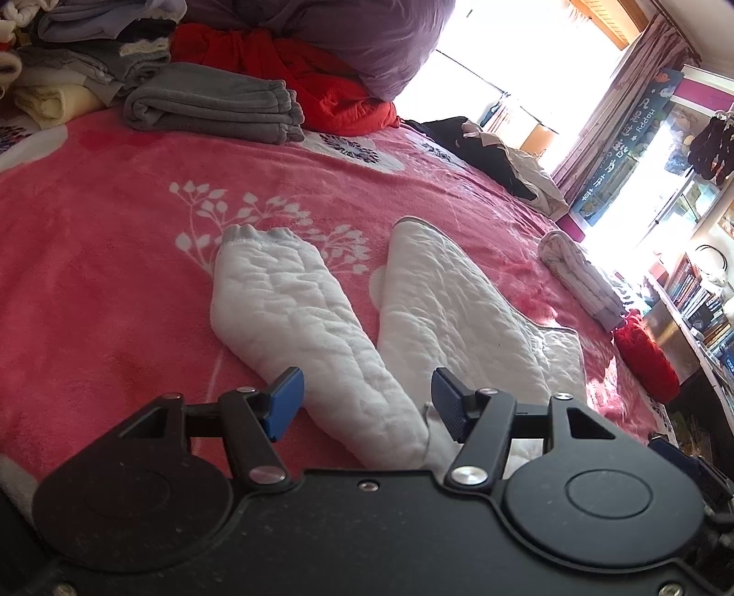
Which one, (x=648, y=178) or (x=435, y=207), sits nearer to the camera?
(x=435, y=207)

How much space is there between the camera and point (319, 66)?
0.519m

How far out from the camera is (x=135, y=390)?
0.485 ft

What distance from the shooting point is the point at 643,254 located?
4.733 ft

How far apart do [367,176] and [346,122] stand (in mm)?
182

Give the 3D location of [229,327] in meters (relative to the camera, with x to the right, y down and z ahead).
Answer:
(-0.082, 0.019, 0.190)

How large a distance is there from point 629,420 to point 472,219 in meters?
0.446

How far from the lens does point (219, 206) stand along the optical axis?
28.8 cm

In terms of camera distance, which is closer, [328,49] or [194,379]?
[194,379]

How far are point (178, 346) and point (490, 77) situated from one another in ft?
11.980

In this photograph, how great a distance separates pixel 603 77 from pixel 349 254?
8.717ft

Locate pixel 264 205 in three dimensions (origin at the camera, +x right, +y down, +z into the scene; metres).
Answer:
(-0.103, -0.089, 0.321)

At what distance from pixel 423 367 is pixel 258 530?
0.198 m

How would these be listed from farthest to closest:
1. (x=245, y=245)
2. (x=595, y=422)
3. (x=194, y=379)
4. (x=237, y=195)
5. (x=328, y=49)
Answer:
(x=328, y=49) → (x=237, y=195) → (x=245, y=245) → (x=194, y=379) → (x=595, y=422)

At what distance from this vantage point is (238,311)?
0.193 m

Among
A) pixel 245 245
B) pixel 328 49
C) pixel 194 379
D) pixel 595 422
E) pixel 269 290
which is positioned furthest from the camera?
pixel 328 49

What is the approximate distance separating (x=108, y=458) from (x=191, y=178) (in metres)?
0.310

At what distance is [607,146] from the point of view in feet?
5.873

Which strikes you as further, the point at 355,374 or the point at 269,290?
the point at 269,290

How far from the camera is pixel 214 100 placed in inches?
13.24

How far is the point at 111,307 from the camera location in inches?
6.66

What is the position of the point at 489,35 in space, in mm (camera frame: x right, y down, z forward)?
(1197, -2582, 2503)

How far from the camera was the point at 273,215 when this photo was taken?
1.021 feet
